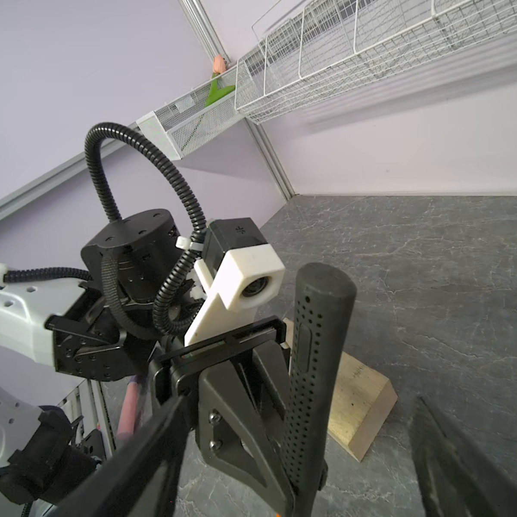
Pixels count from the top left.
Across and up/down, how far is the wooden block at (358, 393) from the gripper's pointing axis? 69 millimetres right, 192 millimetres down
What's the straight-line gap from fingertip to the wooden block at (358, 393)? around 262 millimetres
